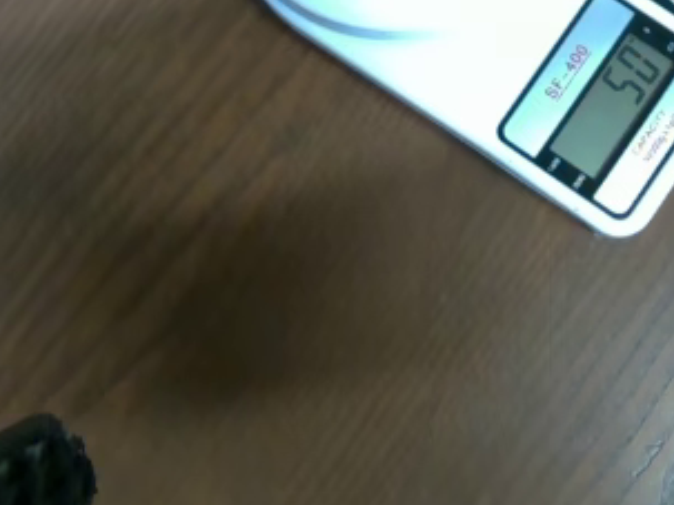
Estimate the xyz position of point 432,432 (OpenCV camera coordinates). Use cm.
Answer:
(3.5, 6.5, 26.2)

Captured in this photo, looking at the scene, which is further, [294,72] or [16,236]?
[16,236]

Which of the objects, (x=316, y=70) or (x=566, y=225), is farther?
(x=316, y=70)

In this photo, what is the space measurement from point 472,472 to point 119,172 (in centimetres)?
18.4

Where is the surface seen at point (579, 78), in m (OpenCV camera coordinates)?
(0.086, -0.062, 0.245)

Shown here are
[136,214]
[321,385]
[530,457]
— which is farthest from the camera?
[136,214]

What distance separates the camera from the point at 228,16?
12.03 inches

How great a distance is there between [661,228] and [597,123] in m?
0.04

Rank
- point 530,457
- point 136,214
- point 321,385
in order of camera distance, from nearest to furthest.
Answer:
point 530,457 → point 321,385 → point 136,214

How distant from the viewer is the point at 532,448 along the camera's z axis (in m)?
0.25

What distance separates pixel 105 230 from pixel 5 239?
1.79 inches

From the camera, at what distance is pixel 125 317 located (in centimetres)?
30.0

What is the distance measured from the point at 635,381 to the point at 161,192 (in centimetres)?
19.7

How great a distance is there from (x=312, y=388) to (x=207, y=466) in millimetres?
49

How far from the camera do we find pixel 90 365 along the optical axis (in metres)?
0.30

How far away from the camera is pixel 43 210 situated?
12.46 inches

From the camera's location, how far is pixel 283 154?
29.1cm

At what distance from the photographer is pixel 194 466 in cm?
28.5

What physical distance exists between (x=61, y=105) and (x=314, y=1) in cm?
12.8

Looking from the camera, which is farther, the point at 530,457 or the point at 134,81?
the point at 134,81

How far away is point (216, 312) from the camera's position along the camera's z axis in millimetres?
290

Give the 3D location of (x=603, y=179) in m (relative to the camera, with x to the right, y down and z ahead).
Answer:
(0.093, -0.025, 0.241)

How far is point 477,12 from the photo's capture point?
0.822 feet
